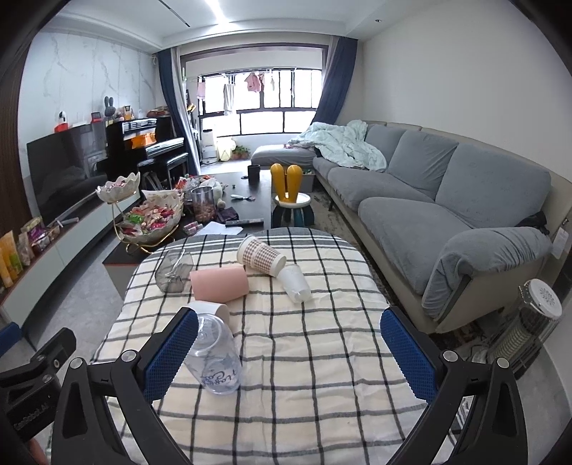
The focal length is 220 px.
Input: Depth estimate for the spot at pixel column 195, row 266, please.
Output: 50.4 centimetres
Input: how far away is the spot at pixel column 352, row 268 from the camera in this shot
Output: 50.3 centimetres
Input: Could you estimate how far the spot at pixel column 399, row 420 is from the camera?
Output: 20.5 centimetres
